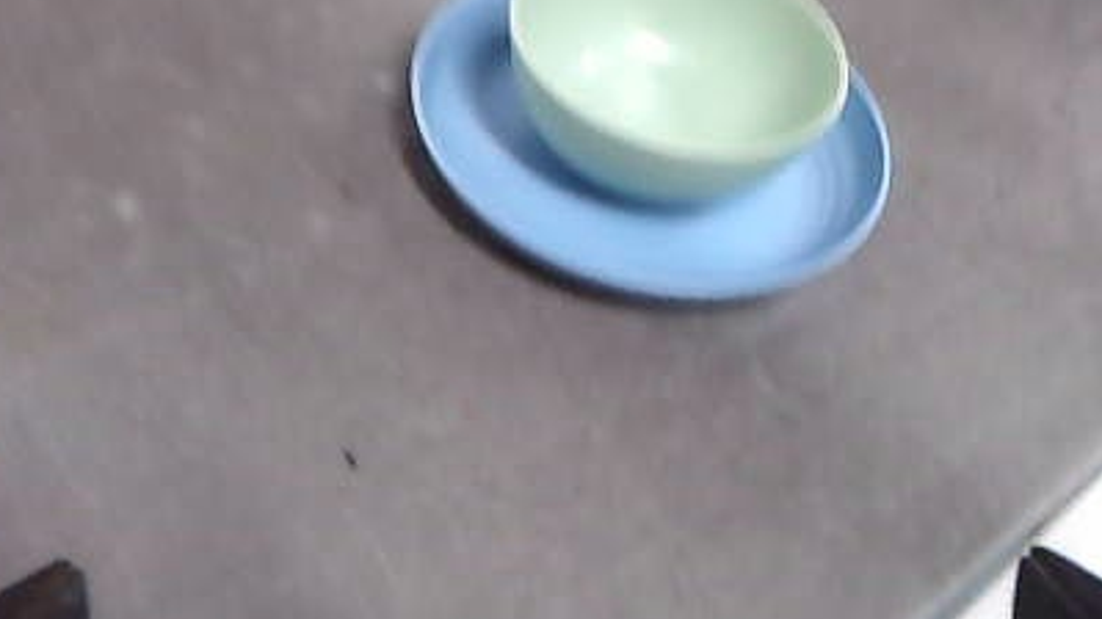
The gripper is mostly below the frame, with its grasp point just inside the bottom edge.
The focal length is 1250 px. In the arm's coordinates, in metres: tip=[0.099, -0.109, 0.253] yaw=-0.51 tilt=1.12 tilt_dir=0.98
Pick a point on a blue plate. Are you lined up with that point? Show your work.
Blue plate: at (752, 244)
Where the gripper would land if lowered straight down: below the picture
Offset right in the picture ≈ 0.113 m
Offset up in the picture ≈ 0.290 m
Picture right, in the arm's axes = (cos(yaw), sin(yaw)) = (cos(-0.51), sin(-0.51)) = (0.873, -0.488)
Picture up, in the arm's axes = (-sin(yaw), cos(yaw)) = (0.488, 0.873)
Move = offset right × picture right + offset up × picture up = 0.113 × (0.873, -0.488) + 0.290 × (0.488, 0.873) = (0.240, 0.198) m
Goal = tip + move = (0.099, -0.109) + (0.240, 0.198) = (0.339, 0.089) m
Distance to move = √(0.240² + 0.198²) = 0.311 m
Lined up (within 0.02 m)? 0.311 ≥ 0.02, so no
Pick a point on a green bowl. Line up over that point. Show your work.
Green bowl: at (680, 67)
Where the gripper would land if lowered straight down: below the picture
Offset right in the picture ≈ 0.089 m
Offset up in the picture ≈ 0.386 m
Picture right, in the arm's axes = (cos(yaw), sin(yaw)) = (cos(-0.51), sin(-0.51)) = (0.873, -0.488)
Picture up, in the arm's axes = (-sin(yaw), cos(yaw)) = (0.488, 0.873)
Move = offset right × picture right + offset up × picture up = 0.089 × (0.873, -0.488) + 0.386 × (0.488, 0.873) = (0.266, 0.294) m
Goal = tip + move = (0.099, -0.109) + (0.266, 0.294) = (0.365, 0.185) m
Distance to move = √(0.266² + 0.294²) = 0.396 m
Lined up to begin with (within 0.02 m)? 0.396 ≥ 0.02, so no
